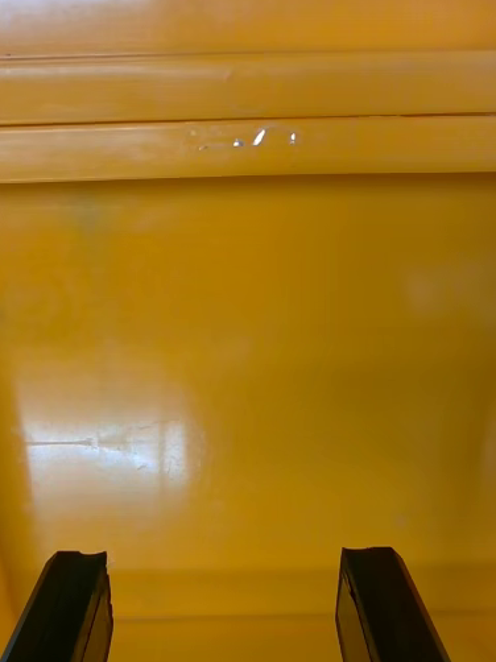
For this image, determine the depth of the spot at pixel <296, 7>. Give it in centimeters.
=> 18.5 centimeters.
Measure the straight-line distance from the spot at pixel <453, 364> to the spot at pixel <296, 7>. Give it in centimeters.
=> 16.7 centimeters.
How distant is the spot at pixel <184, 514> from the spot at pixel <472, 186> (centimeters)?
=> 21.5 centimeters.
